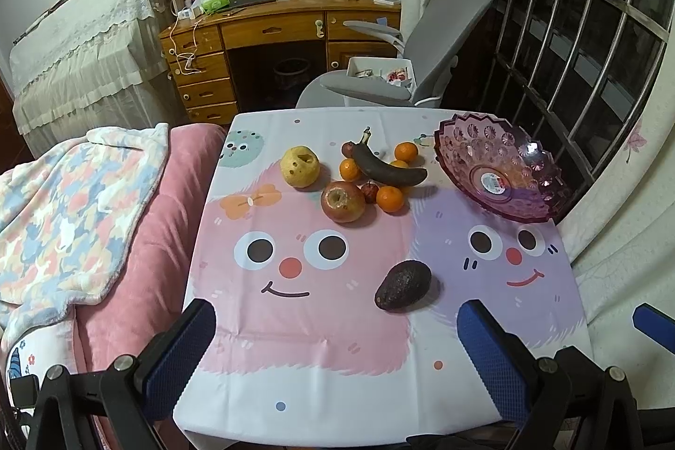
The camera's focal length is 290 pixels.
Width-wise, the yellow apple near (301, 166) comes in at 2.8 inches.
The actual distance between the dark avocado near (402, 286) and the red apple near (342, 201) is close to 6.0 inches.
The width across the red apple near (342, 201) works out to 2.7 inches.
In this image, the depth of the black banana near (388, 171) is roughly 17.6 inches.
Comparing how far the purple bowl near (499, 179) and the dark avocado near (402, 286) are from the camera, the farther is the purple bowl.
